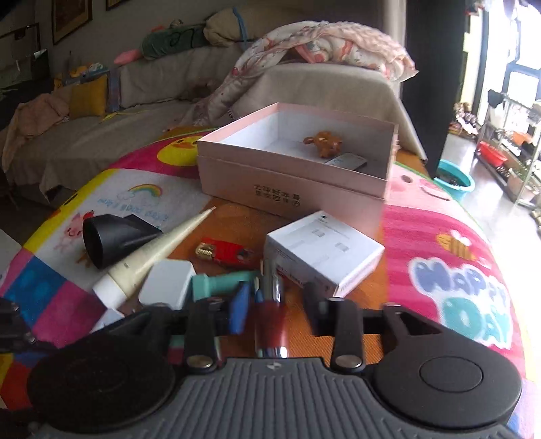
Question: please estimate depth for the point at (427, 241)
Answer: 22.9 cm.

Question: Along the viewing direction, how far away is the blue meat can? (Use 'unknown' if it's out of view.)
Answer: unknown

